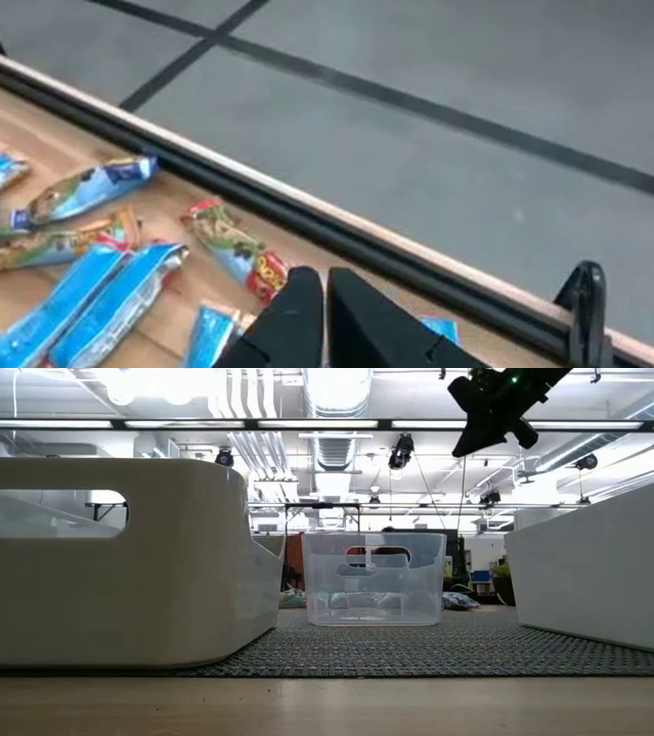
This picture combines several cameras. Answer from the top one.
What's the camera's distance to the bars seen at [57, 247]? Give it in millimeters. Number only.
412
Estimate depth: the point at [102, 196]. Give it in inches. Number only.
18.0
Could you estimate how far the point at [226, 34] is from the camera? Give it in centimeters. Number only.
216.9
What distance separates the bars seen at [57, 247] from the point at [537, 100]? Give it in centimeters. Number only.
173.6
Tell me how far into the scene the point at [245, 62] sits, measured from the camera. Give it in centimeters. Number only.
204.9
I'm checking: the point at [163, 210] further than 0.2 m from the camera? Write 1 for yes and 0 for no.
1
